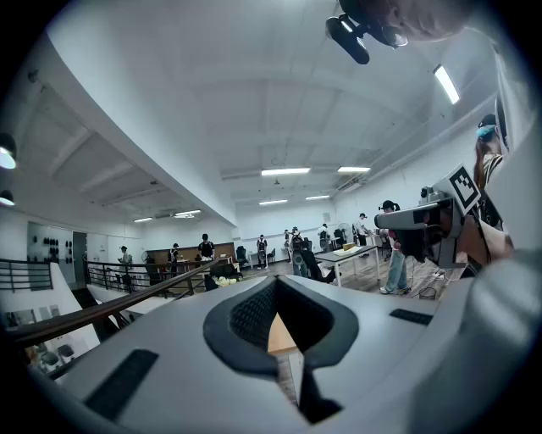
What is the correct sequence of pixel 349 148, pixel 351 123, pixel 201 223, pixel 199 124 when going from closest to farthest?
pixel 199 124 < pixel 351 123 < pixel 349 148 < pixel 201 223

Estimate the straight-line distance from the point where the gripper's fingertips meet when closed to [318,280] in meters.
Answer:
2.459

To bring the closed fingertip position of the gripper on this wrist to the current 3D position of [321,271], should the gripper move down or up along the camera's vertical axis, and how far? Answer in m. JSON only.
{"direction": "down", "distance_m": 1.002}

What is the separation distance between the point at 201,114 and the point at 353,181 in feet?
19.660

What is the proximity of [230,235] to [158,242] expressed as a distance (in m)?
3.973

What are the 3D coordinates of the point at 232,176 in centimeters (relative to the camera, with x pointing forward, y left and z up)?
(408.1, 131.4, 126.6)

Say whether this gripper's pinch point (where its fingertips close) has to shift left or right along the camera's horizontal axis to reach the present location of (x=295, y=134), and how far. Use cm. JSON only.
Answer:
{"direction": "right", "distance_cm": 61.4}

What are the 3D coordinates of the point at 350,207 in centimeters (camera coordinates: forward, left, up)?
(595.9, -401.9, 37.3)

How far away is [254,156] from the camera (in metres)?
3.542

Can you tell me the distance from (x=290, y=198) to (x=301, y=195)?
0.601 metres

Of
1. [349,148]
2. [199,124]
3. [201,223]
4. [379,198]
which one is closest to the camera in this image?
[199,124]

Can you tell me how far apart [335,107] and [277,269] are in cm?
562.8

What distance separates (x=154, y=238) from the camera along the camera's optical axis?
5267 millimetres

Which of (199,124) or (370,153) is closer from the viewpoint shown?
(199,124)

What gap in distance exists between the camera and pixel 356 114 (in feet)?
7.601

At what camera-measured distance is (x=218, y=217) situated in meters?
3.675

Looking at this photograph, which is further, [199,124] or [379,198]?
[379,198]

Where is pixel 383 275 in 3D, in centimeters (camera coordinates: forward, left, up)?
(235.6, -271.4, -147.8)

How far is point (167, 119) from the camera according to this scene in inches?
42.42

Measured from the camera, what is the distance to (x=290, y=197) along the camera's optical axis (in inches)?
248.01

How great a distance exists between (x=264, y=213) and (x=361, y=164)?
5.014 m

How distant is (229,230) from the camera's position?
5909 millimetres

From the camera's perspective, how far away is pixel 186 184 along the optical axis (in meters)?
1.657

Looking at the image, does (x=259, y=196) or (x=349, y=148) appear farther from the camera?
(x=259, y=196)

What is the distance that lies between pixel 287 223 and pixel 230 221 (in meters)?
2.803

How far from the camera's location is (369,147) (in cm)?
362.3

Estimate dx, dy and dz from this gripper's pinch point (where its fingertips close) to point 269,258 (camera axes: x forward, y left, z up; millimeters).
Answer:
(5891, 108, -2062)
